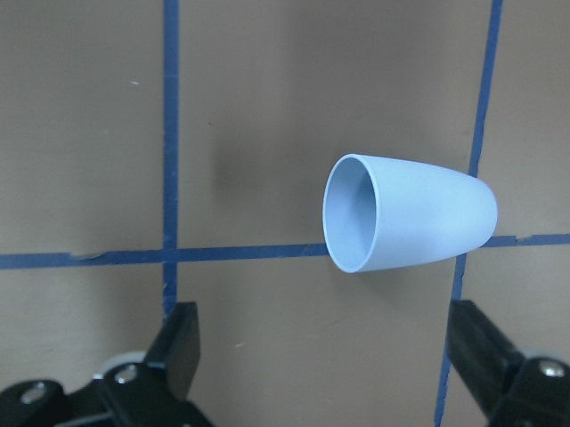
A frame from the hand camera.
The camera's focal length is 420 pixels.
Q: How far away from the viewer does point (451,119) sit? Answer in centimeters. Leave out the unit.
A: 32.8
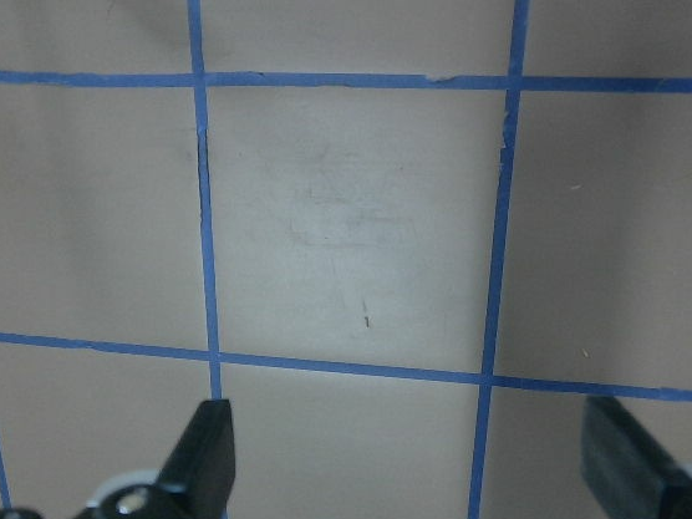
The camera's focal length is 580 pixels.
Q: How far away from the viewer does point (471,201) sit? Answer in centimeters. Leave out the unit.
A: 44.6
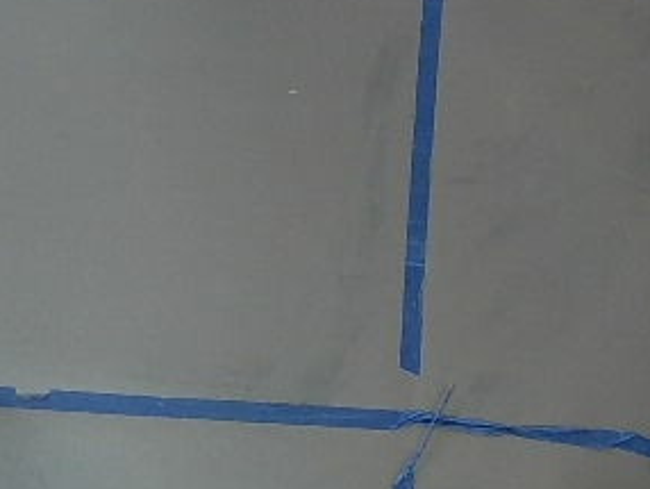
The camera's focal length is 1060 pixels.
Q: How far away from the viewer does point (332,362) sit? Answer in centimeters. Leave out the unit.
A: 51.2
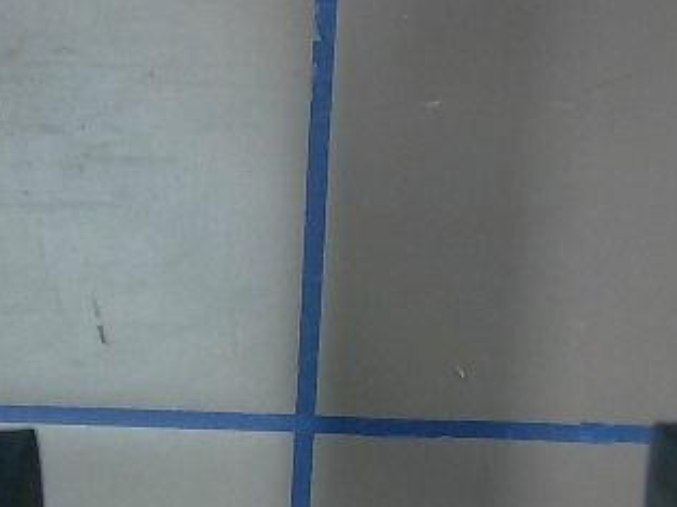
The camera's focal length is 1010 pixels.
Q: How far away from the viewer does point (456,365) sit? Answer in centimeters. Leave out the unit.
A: 50.5
